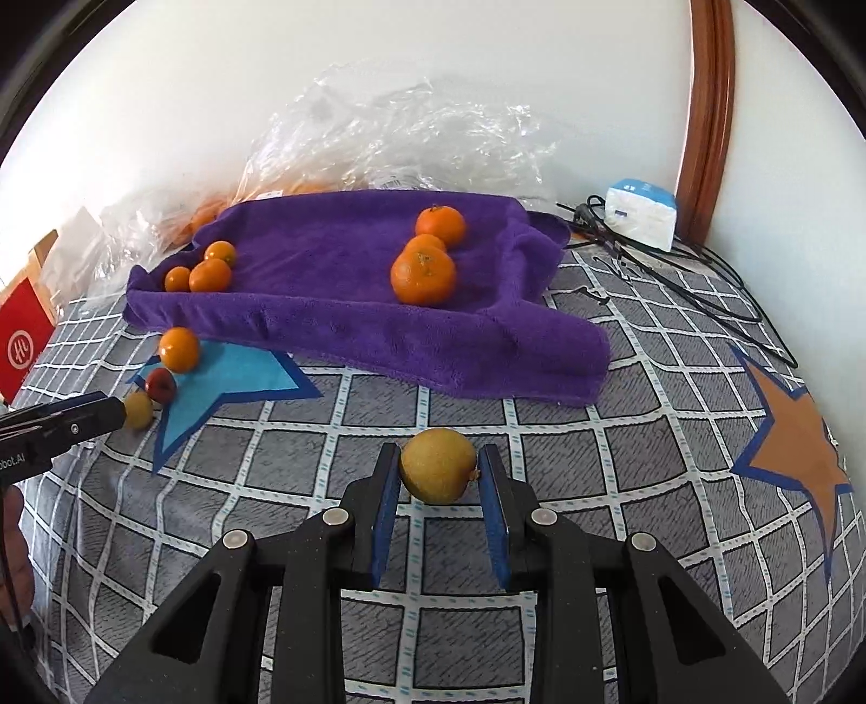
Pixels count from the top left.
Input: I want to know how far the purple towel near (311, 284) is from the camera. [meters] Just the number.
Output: 0.239
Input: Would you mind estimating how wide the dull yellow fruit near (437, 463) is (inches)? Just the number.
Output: 1.0
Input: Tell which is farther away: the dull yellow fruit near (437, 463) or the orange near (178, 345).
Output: orange
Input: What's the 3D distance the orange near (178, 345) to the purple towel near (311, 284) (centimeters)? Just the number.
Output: 11.2
